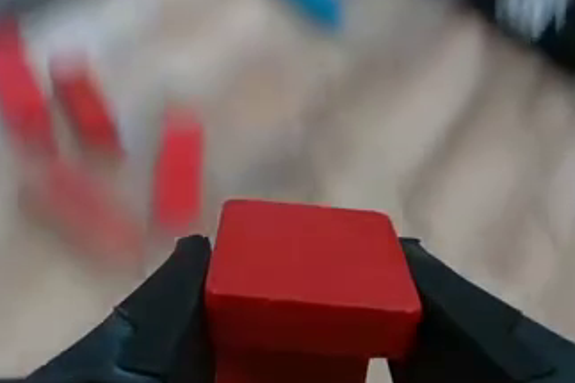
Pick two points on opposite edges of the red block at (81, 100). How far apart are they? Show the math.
Real size ≈ 7.7 cm
Opposite edges: (62, 63), (108, 154)
Size in the image = √((108 − 62)² + (154 − 63)²) = 102 px
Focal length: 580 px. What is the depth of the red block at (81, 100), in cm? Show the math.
Distance = focal length × real size / size in the image = 580 × 7.7 / 102 = 43.8 cm
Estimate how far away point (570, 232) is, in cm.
48.0
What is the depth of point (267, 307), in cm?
8.0
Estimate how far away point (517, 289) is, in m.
0.435
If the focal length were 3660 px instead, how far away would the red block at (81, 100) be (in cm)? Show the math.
Distance = focal length × real size / size in the image = 3660 × 7.7 / 102 = 276.3 cm
